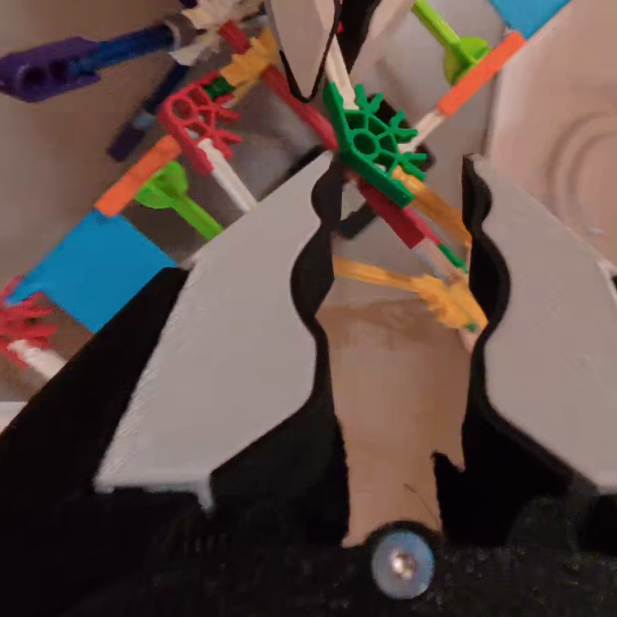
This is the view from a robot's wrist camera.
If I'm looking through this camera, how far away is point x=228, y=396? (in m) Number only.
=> 0.078
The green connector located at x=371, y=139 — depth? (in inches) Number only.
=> 5.4
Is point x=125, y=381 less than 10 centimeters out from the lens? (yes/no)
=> yes
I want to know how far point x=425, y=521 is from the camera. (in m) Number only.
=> 0.314
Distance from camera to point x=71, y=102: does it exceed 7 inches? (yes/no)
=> yes
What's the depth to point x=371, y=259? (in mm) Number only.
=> 277
